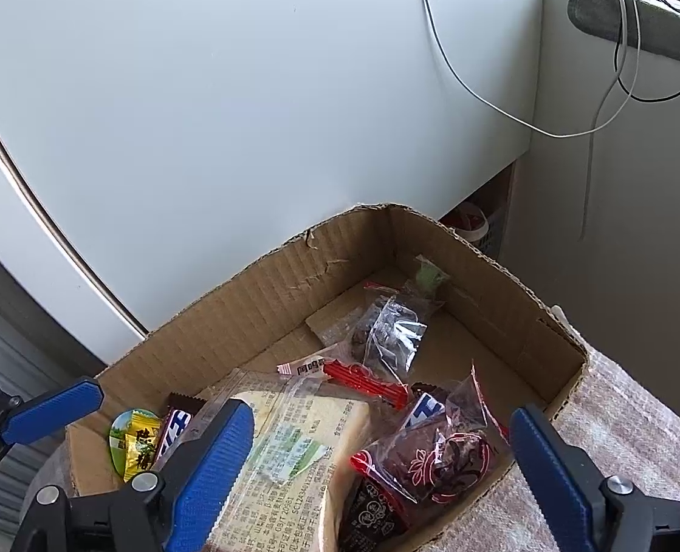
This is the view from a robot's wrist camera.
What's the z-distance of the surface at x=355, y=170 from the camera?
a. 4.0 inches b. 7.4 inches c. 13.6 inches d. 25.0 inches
c. 13.6 inches

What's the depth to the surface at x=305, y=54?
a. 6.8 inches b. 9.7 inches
b. 9.7 inches

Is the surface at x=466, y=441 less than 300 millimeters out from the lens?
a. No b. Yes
b. Yes

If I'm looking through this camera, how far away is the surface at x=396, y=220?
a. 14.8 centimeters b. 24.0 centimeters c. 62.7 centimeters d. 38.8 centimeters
b. 24.0 centimeters

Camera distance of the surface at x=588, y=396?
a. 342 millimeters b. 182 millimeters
b. 182 millimeters

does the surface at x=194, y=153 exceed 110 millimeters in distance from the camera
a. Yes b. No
a. Yes

